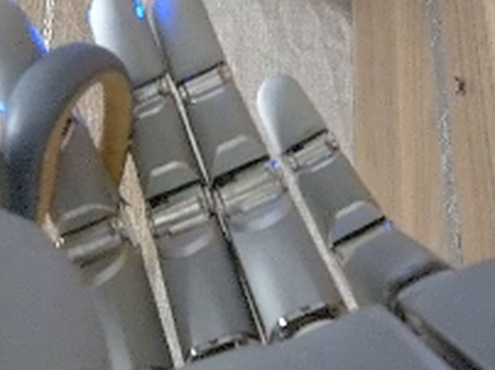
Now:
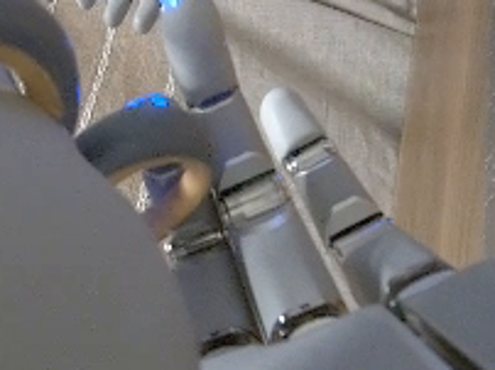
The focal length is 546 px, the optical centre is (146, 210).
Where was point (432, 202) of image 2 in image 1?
[386, 60]
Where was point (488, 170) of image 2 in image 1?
[430, 15]
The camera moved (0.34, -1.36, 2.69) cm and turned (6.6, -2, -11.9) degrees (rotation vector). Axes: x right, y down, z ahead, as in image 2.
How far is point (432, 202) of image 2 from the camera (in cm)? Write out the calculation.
Same point in image 1: (386, 60)
Lens distortion: small, but non-square pixels can throw off triangulation
Depth by eye: about 52.7 cm
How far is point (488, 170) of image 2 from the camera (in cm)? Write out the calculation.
Same point in image 1: (430, 15)
Lens distortion: small, but non-square pixels can throw off triangulation
Depth by eye: about 40.6 cm
